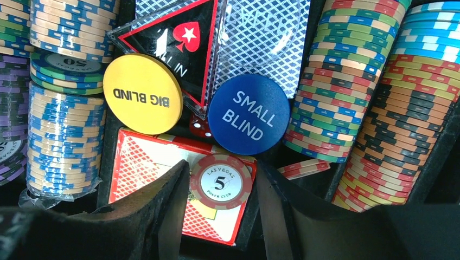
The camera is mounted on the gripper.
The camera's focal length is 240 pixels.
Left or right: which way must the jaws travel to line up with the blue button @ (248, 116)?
Right
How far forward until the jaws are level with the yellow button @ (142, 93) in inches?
0.8 inches
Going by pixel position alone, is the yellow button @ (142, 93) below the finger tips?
No
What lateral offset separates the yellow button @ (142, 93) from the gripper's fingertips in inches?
1.8 inches left
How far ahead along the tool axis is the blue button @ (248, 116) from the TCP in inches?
0.6 inches
